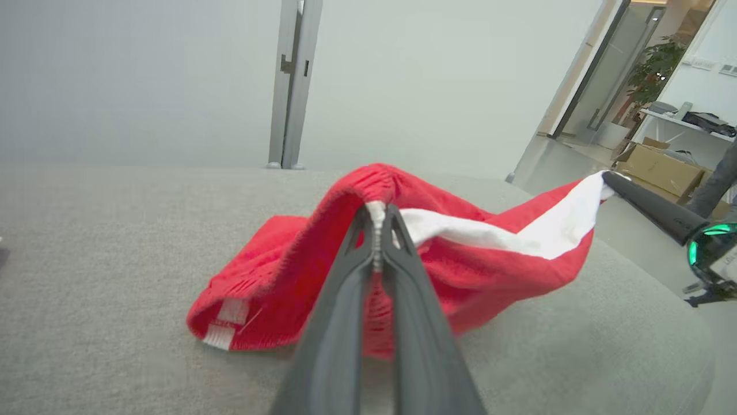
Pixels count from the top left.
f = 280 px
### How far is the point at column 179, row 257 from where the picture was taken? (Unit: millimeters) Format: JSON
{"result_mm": 240}

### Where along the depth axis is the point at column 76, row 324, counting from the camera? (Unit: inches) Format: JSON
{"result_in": 6.9}

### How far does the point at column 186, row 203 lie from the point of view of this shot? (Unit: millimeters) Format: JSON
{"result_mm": 303}

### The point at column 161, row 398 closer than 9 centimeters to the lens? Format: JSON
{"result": false}

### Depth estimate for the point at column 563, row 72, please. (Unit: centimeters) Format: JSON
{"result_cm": 100.5}

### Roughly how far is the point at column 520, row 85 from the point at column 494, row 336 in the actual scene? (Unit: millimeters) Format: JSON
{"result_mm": 963}

